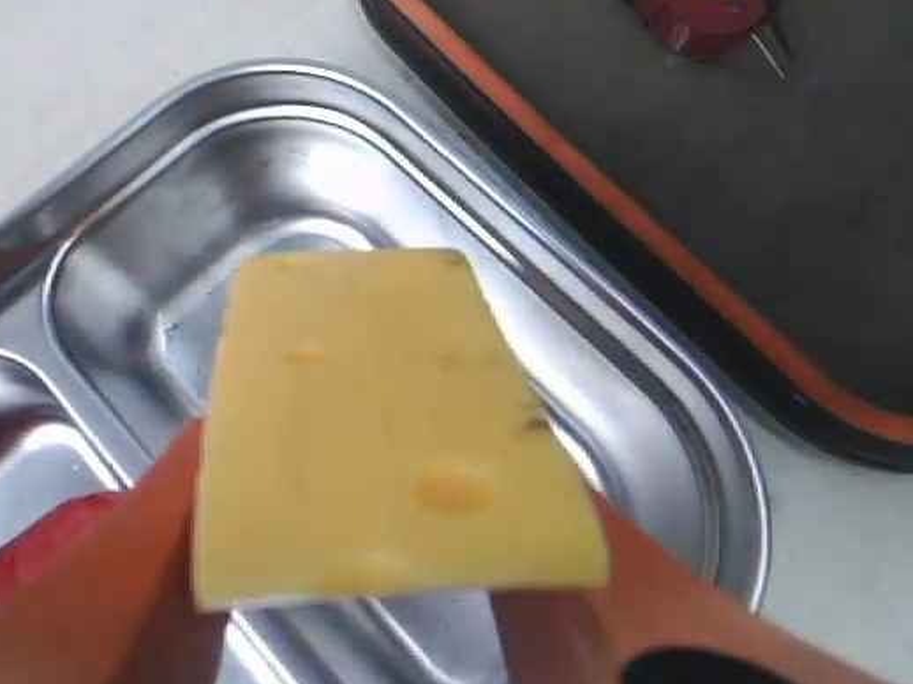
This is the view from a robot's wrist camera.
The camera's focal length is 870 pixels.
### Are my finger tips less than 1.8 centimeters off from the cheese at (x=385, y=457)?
Nope.

